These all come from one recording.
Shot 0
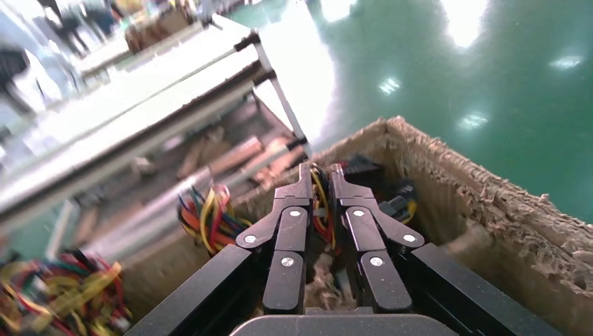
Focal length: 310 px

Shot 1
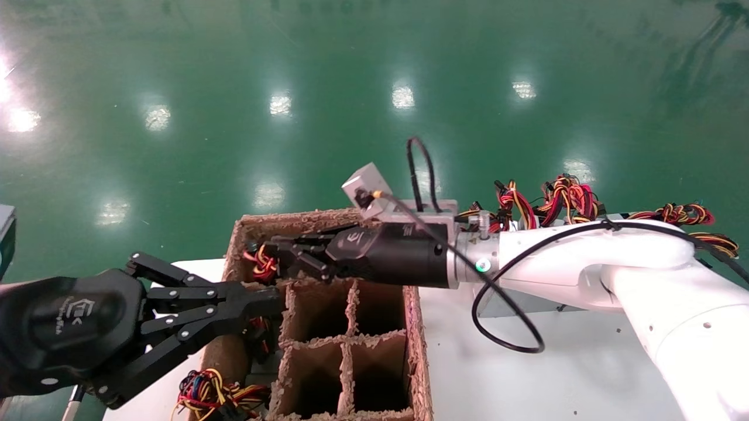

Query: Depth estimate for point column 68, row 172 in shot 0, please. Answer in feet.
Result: 2.8 feet
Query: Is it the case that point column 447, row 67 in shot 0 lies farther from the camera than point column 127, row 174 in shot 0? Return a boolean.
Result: true
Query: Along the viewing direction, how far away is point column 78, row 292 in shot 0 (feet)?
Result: 0.6 feet
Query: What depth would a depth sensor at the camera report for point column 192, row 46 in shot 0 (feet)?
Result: 4.0 feet
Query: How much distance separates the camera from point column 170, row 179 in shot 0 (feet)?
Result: 4.7 feet
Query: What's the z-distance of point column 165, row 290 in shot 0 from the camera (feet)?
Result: 0.8 feet
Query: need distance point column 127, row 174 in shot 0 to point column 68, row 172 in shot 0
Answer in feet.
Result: 2.7 feet
